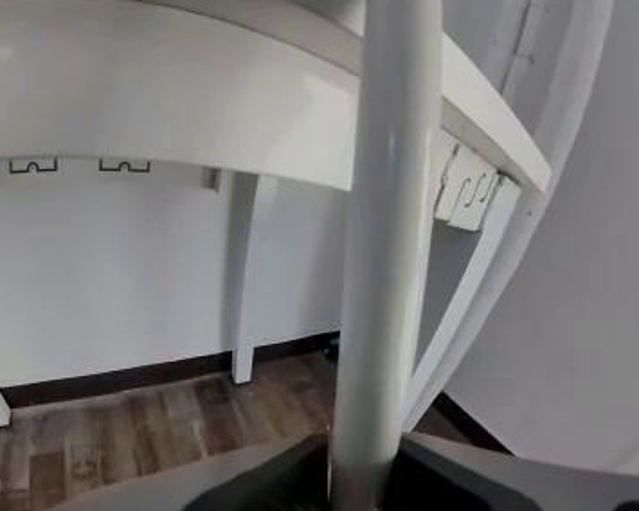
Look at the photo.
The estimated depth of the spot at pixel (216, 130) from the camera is 0.08m.
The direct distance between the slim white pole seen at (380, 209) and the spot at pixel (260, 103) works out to 0.05m.
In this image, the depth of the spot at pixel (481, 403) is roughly 0.71m.
